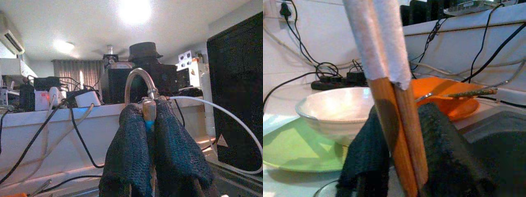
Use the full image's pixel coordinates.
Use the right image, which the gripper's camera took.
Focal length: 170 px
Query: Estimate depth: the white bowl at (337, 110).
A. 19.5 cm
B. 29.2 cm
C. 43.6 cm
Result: B
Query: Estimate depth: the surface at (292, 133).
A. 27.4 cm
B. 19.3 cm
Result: A
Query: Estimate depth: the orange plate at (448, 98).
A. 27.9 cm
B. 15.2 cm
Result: A
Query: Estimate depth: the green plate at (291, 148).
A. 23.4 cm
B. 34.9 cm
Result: A
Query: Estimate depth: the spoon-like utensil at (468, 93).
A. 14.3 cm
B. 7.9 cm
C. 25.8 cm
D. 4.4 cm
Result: C
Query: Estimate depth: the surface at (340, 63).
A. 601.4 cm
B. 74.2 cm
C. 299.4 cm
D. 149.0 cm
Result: B
